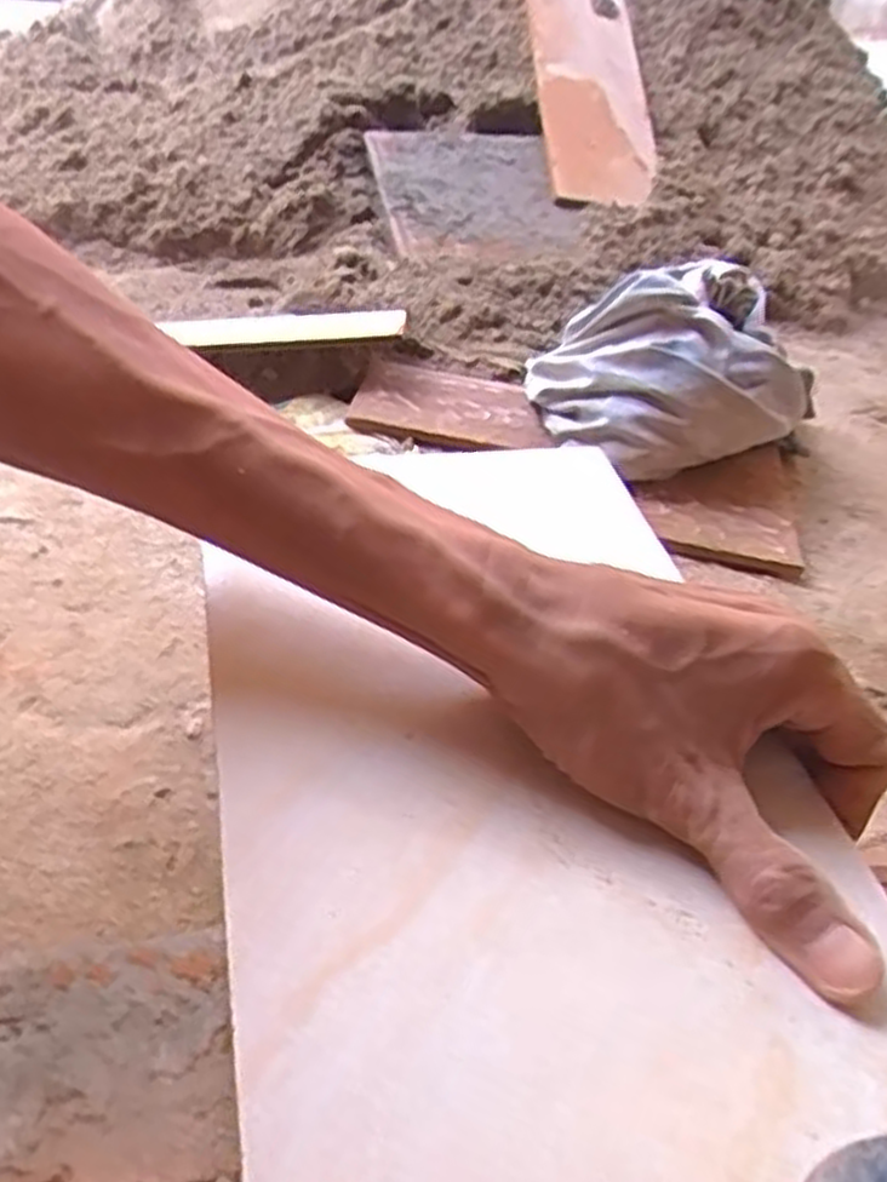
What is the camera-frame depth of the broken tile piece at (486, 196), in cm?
84.9
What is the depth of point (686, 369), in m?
0.56
